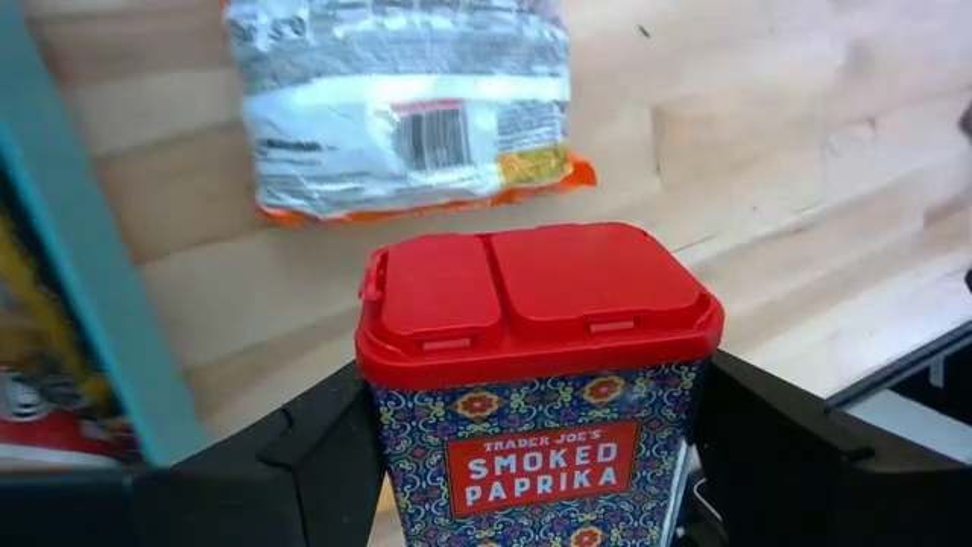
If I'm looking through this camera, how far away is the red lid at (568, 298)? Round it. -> About 8cm.
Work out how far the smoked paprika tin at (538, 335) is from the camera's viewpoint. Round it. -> About 8cm.
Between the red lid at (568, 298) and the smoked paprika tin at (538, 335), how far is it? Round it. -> About 1cm.
